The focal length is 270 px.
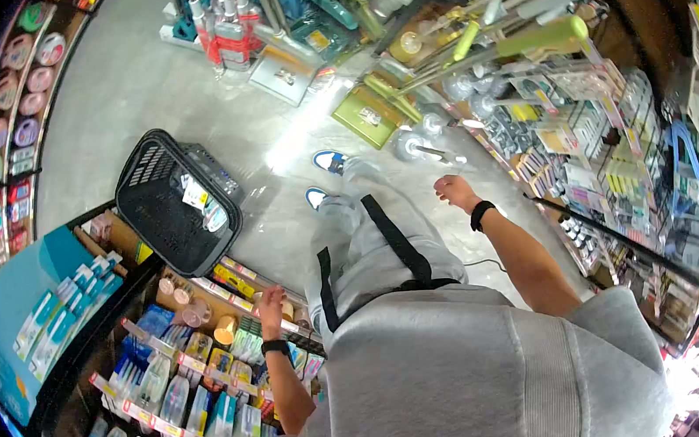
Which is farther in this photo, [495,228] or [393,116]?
[393,116]

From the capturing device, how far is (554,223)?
4.837ft

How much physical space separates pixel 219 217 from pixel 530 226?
192.6 cm

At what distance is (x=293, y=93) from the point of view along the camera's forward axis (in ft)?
3.640

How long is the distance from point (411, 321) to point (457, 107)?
3.667 ft

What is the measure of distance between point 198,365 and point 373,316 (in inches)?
29.36

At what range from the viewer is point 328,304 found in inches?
17.84

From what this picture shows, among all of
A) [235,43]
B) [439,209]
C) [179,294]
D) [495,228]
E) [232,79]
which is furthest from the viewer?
[439,209]

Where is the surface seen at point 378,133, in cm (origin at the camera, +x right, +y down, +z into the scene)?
(13.3, -40.1, 123.3)

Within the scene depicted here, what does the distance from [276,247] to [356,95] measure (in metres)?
0.832

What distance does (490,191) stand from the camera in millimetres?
1417

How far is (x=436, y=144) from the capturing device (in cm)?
125.3

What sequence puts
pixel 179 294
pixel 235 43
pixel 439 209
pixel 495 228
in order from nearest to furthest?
pixel 495 228 < pixel 235 43 < pixel 179 294 < pixel 439 209

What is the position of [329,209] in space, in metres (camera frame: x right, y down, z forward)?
(-0.088, -0.042, 1.208)

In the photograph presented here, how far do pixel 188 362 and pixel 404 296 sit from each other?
799mm

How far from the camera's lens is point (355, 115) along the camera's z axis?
1.184 m

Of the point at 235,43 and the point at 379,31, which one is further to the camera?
the point at 379,31

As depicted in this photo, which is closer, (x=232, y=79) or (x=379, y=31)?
(x=379, y=31)

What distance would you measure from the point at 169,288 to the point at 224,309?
257mm

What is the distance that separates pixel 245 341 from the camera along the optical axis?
3.225 feet

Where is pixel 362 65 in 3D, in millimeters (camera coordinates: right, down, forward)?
(48, -723, 1133)

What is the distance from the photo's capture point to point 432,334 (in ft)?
0.772

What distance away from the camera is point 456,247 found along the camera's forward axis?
1408mm
